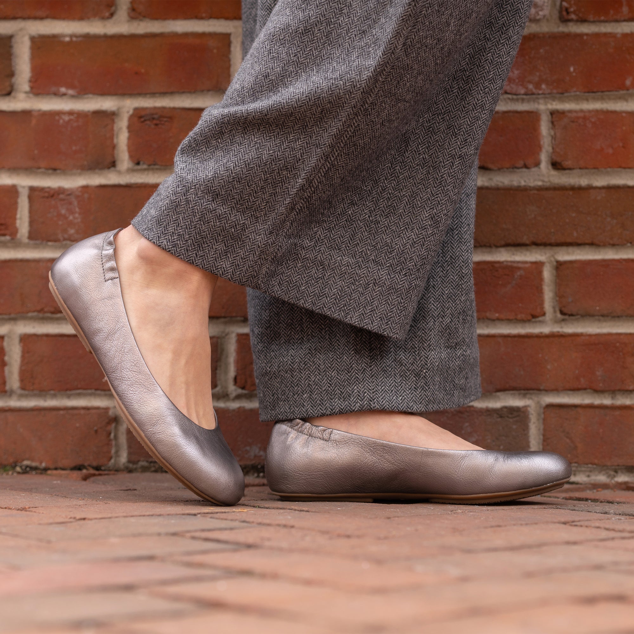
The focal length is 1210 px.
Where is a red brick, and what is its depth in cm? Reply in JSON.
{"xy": [130, 63], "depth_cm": 119.9}
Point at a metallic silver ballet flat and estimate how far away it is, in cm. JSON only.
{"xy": [400, 469], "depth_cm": 100.9}
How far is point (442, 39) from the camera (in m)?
0.933
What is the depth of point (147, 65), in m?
1.199
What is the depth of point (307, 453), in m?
1.013
